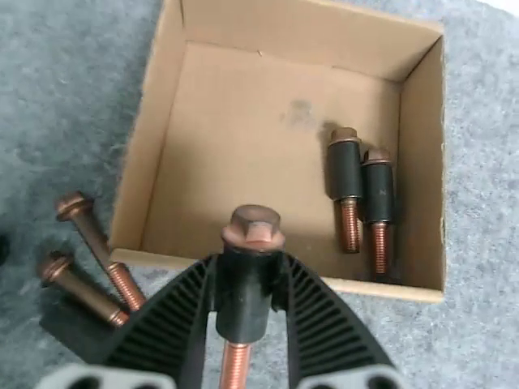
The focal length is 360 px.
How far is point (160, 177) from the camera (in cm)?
22.1
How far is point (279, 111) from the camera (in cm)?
24.5
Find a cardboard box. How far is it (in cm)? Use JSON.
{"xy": [249, 79], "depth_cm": 24.9}
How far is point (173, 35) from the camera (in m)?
0.217
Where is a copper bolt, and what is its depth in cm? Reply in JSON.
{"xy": [75, 207], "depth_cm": 19.9}
